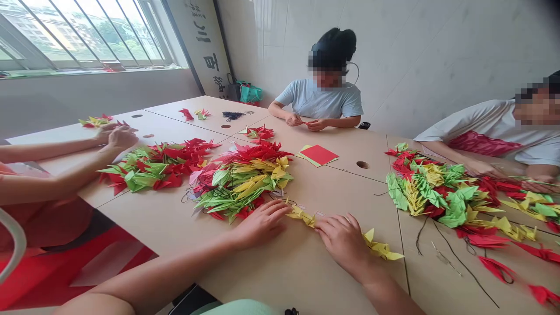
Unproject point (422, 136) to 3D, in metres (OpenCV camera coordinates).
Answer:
(0.825, -0.161, 0.771)

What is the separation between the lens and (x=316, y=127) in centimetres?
73.1

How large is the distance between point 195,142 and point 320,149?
55.3 cm

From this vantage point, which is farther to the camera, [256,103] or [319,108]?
[256,103]

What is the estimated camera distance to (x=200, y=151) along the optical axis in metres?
0.527

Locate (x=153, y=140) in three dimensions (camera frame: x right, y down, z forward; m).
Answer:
(-0.549, -0.102, 0.617)

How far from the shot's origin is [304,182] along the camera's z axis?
1.555 feet

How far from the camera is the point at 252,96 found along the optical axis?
1.849 meters

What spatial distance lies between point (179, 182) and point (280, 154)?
0.353 metres

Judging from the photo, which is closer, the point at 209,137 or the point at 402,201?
the point at 402,201

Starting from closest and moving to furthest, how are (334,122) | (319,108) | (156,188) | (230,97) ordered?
(156,188), (334,122), (319,108), (230,97)

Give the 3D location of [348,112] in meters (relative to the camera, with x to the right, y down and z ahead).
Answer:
(0.441, -0.363, 0.833)

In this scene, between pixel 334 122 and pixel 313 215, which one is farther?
pixel 334 122

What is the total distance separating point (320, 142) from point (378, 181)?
0.323 metres

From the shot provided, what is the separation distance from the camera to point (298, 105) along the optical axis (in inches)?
35.25

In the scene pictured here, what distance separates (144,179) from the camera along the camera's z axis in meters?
0.405

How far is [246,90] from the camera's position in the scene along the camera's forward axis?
1.792 m

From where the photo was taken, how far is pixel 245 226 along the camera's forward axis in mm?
289

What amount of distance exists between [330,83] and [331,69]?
3.08 inches

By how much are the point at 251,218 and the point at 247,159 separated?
19.8cm

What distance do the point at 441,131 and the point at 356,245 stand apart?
0.926 m

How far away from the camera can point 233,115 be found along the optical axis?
0.874 meters

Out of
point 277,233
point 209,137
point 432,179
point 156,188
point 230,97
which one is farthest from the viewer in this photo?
point 230,97
